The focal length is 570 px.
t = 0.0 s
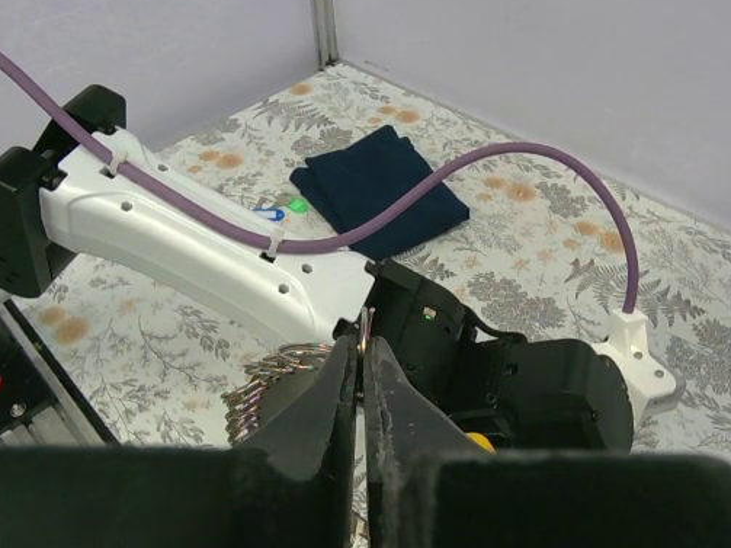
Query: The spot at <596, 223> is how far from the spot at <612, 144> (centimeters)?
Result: 14.0 centimetres
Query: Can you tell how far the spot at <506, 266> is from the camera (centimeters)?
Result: 70.7 centimetres
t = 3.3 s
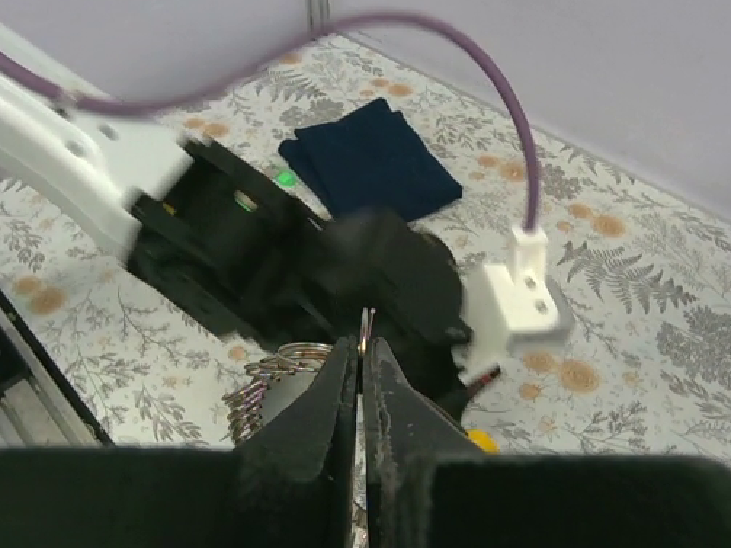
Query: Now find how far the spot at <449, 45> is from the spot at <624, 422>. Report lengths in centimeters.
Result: 65.9 centimetres
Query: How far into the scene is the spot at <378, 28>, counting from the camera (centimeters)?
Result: 102.5 centimetres
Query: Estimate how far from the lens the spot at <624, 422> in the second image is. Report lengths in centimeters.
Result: 53.6 centimetres
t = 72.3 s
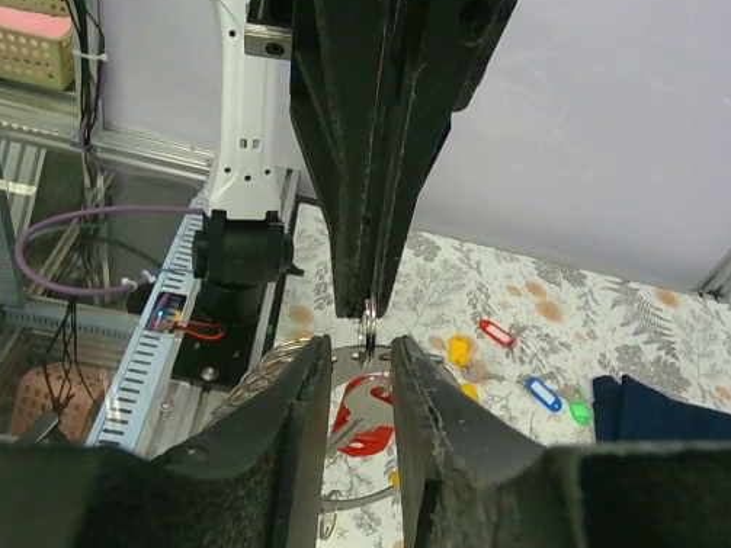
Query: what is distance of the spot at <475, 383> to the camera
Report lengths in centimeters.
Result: 64.5 centimetres
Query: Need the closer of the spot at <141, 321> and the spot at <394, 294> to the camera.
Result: the spot at <141, 321>
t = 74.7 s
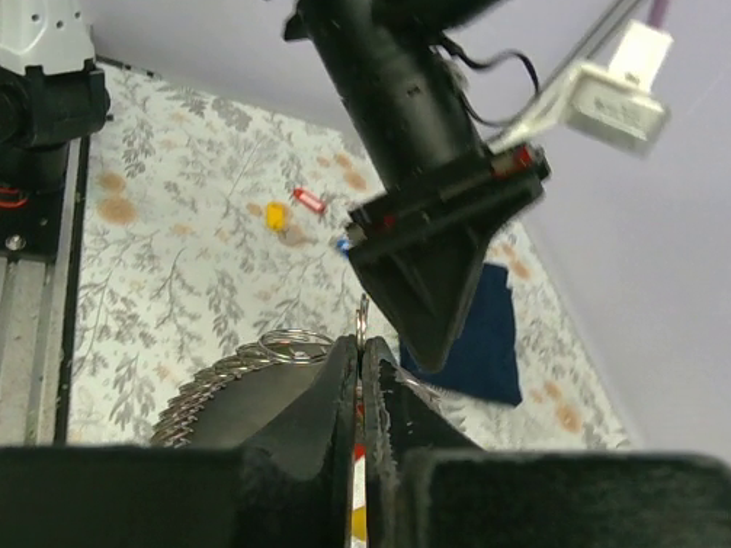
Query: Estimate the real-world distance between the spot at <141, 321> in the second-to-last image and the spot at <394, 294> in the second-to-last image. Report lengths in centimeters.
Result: 29.8 centimetres
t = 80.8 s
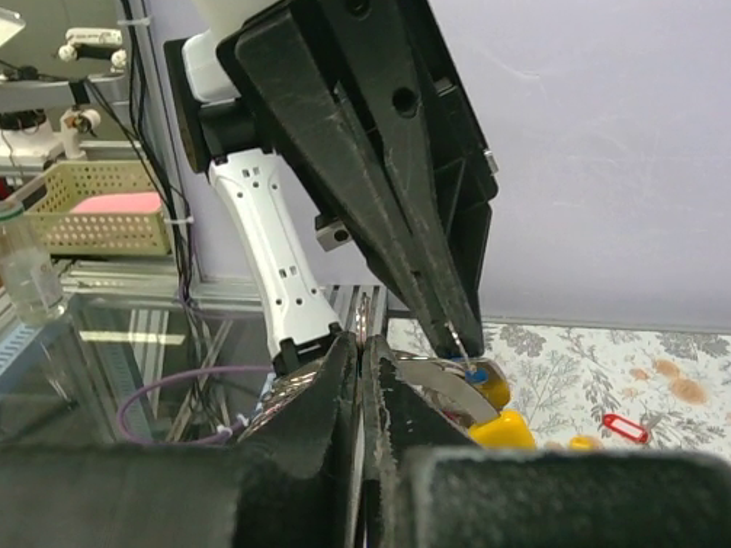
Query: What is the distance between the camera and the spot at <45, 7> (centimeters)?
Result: 214.1 centimetres
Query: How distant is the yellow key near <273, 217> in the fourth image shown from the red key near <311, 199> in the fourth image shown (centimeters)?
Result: 7.7 centimetres
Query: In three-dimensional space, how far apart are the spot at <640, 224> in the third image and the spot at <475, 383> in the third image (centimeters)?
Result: 44.9 centimetres
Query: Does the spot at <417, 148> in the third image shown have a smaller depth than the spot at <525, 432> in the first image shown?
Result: yes
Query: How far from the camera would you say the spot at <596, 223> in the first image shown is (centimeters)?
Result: 75.5 centimetres
